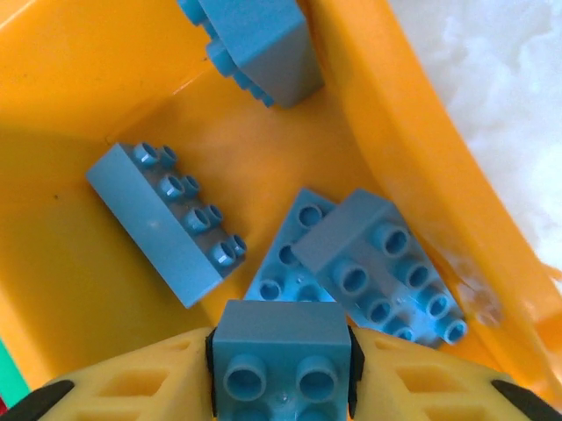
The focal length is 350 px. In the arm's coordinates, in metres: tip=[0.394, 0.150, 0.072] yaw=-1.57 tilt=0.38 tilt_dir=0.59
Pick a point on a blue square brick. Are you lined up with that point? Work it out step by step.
Blue square brick: pixel (282, 354)
Where the gripper would land: (283, 344)
Error right in the picture ≈ 0.003 m
Error up in the picture ≈ 0.006 m (measured in the arm's xy plane; from this camera angle, the point appears below the landing spot)
Picture right, in the arm's axes = (cos(yaw), sin(yaw)) = (cos(-1.57), sin(-1.57)) = (0.001, -1.000)
Picture up, in the arm's axes = (-sin(yaw), cos(yaw)) = (1.000, 0.001)
Move = error right × picture right + error up × picture up = 0.003 × (0.001, -1.000) + 0.006 × (1.000, 0.001) = (0.006, -0.003) m
New position = tip + move = (0.394, 0.150) + (0.006, -0.003) = (0.400, 0.147) m
Distance to move = √(0.006² + (-0.003)²) = 0.007 m
Lined up (within 0.02 m)? 0.007 < 0.02, so yes
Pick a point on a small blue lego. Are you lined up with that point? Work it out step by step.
Small blue lego: pixel (176, 230)
Where the gripper would land: (283, 344)
Error right in the picture ≈ -0.046 m
Error up in the picture ≈ 0.025 m
Picture right, in the arm's axes = (cos(yaw), sin(yaw)) = (cos(-1.57), sin(-1.57)) = (0.001, -1.000)
Picture up, in the arm's axes = (-sin(yaw), cos(yaw)) = (1.000, 0.001)
Move = error right × picture right + error up × picture up = -0.046 × (0.001, -1.000) + 0.025 × (1.000, 0.001) = (0.025, 0.046) m
New position = tip + move = (0.394, 0.150) + (0.025, 0.046) = (0.419, 0.196) m
Distance to move = √(0.025² + 0.046²) = 0.052 m
Lined up (within 0.02 m)? 0.052 ≥ 0.02, so no
